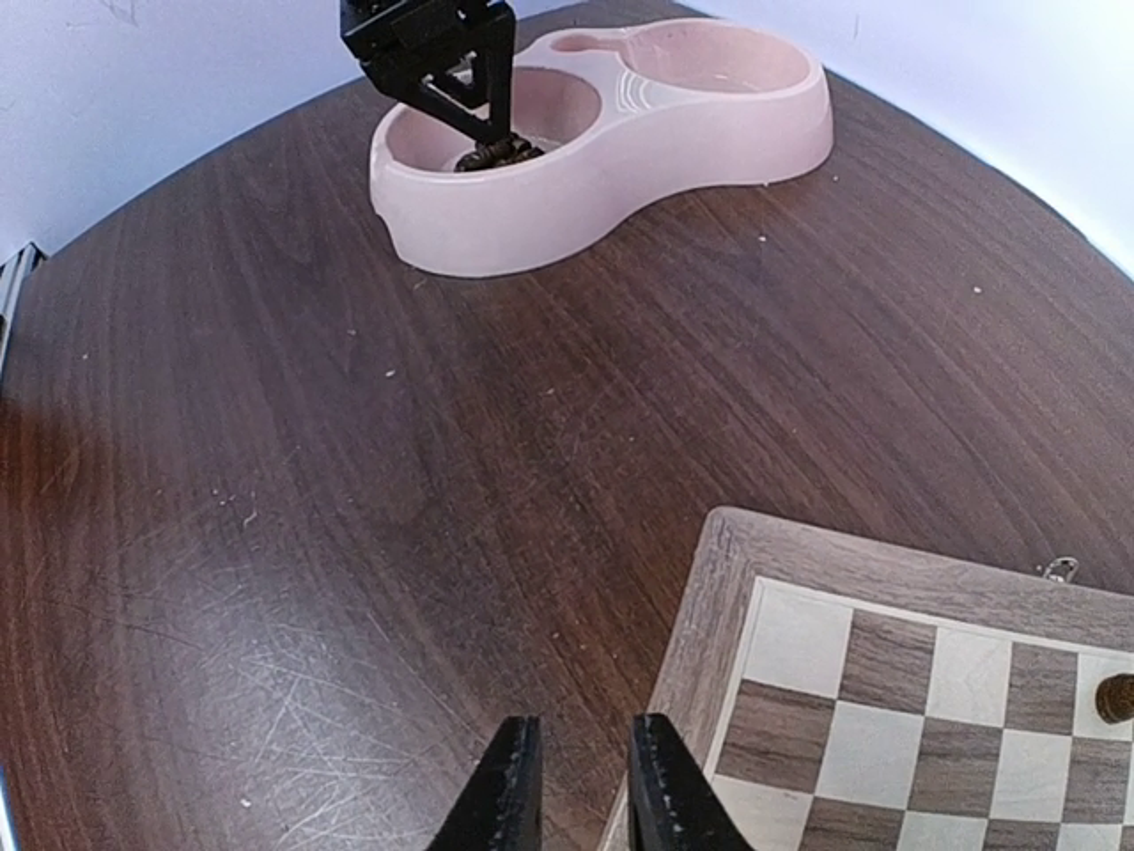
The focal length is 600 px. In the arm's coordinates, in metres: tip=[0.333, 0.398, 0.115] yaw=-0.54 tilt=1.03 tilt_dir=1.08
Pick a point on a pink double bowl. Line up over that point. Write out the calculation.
Pink double bowl: pixel (647, 114)
Where the gripper would land: (612, 766)
Gap right in the image ≈ 0.034 m
Gap up in the image ≈ 0.287 m
Image right, in the arm's axes = (cos(yaw), sin(yaw)) = (cos(-0.54), sin(-0.54)) = (0.858, -0.514)
Image up, in the arm's axes = (-sin(yaw), cos(yaw)) = (0.514, 0.858)
Move = gap right × image right + gap up × image up = 0.034 × (0.858, -0.514) + 0.287 × (0.514, 0.858) = (0.177, 0.229) m
Target = tip + move = (0.333, 0.398) + (0.177, 0.229) = (0.510, 0.627) m
Distance to move = √(0.177² + 0.229²) = 0.289 m
Lined up before moving (within 0.02 m)? 0.289 ≥ 0.02, so no
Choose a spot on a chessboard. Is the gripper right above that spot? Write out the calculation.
Chessboard: pixel (863, 692)
Where the gripper would land: (612, 766)
Gap right in the image ≈ 0.078 m
Gap up in the image ≈ 0.013 m
Image right, in the arm's axes = (cos(yaw), sin(yaw)) = (cos(-0.54), sin(-0.54)) = (0.858, -0.514)
Image up, in the arm's axes = (-sin(yaw), cos(yaw)) = (0.514, 0.858)
Move = gap right × image right + gap up × image up = 0.078 × (0.858, -0.514) + 0.013 × (0.514, 0.858) = (0.074, -0.029) m
Target = tip + move = (0.333, 0.398) + (0.074, -0.029) = (0.407, 0.369) m
Distance to move = √(0.074² + (-0.029)²) = 0.079 m
Lined up (within 0.02 m)? 0.079 ≥ 0.02, so no
